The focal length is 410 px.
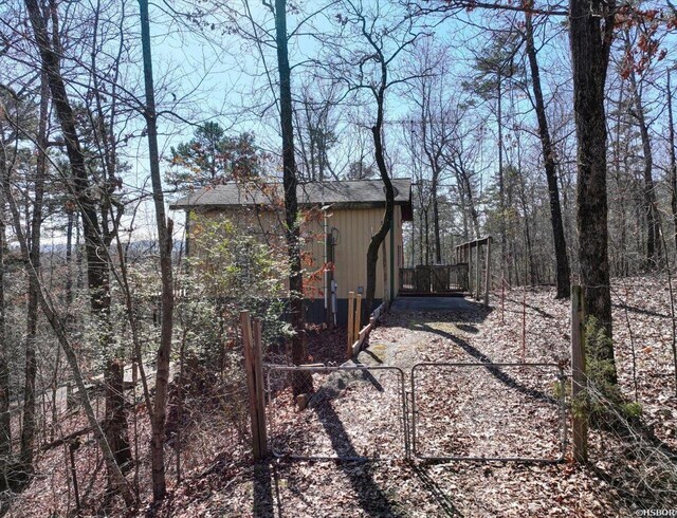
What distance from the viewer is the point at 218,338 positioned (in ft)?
21.2

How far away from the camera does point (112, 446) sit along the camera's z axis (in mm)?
6902

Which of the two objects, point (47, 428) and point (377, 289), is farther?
point (377, 289)

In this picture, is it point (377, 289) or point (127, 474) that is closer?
point (127, 474)

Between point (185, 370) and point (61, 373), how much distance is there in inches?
140

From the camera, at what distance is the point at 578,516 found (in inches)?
126

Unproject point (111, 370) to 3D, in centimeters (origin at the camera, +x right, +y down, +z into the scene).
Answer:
(-339, 167, 616)

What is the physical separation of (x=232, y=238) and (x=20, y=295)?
547 centimetres

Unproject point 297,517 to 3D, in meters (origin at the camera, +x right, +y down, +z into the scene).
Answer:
(-0.35, 2.21, 3.53)

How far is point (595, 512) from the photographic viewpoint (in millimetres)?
3230

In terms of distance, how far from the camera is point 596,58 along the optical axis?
14.4ft

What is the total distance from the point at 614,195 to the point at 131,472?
15.3 meters

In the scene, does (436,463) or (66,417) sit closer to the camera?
(436,463)

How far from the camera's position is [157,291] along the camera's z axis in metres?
6.16

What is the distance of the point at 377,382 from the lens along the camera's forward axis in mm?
6742

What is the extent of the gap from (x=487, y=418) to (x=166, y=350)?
396 centimetres

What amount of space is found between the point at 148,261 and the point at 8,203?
6.07 ft

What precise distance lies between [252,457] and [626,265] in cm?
1398

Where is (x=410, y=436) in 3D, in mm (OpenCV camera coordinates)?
(843, 2062, 4801)

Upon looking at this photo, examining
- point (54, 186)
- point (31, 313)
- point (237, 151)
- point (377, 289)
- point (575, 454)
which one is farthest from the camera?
point (377, 289)

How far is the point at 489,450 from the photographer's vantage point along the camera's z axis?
4.31 meters

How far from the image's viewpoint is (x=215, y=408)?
658 centimetres

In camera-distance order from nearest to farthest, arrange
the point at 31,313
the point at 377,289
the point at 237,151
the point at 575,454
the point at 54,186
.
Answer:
the point at 575,454, the point at 54,186, the point at 237,151, the point at 31,313, the point at 377,289
